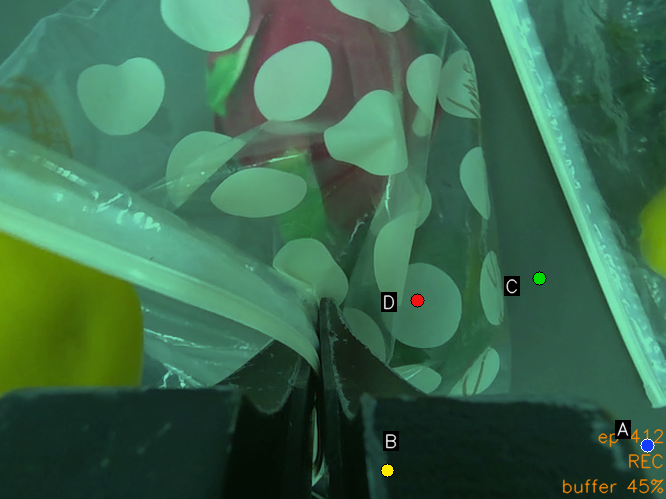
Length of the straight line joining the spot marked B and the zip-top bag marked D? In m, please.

0.131

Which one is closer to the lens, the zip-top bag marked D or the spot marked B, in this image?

spot marked B

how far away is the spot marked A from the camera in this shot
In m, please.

0.203

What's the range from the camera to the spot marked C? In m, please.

0.216

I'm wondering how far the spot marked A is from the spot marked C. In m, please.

0.092

